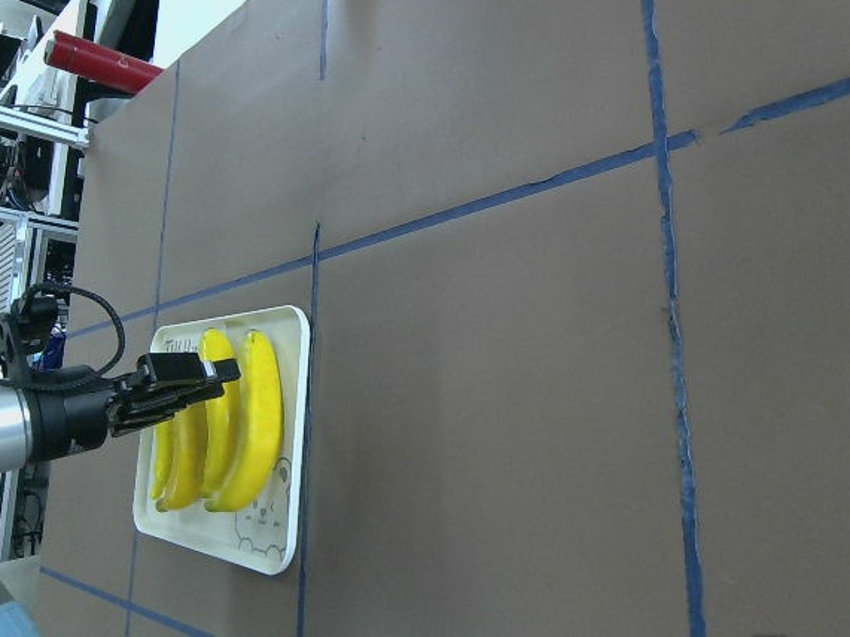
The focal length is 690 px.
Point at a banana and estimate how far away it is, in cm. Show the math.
Position in the image: (261, 392)
Opposite edges: (235, 509), (273, 350)
Span in the image = sqrt((273 - 235)^2 + (509 - 350)^2) = 163 px
Actual span: about 16.5 cm
Distance from the camera = focal length * actual span / span in the image = 690 * 16.5 / 163 = 69.8 cm
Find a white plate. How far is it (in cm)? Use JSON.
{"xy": [256, 536], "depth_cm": 71.6}
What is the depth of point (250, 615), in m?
0.701
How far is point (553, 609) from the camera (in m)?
0.456
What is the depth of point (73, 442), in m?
0.572
